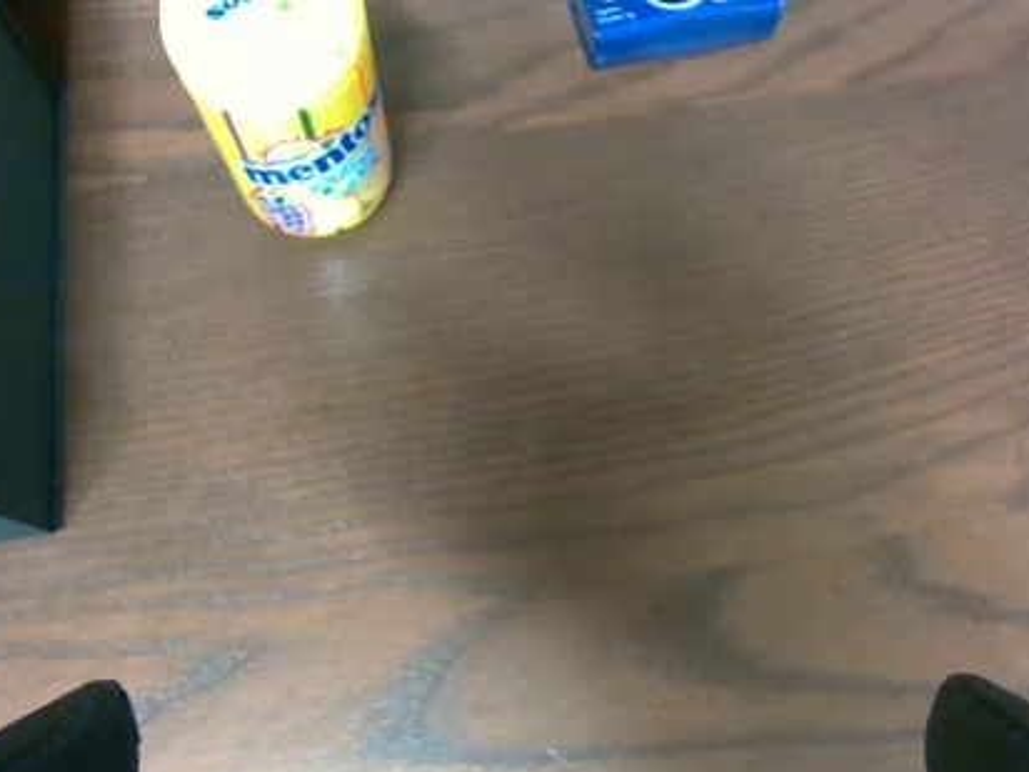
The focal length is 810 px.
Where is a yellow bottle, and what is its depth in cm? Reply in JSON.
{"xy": [273, 66], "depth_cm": 21.9}
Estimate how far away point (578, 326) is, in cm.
29.2
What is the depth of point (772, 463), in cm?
27.9
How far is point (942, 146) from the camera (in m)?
0.317
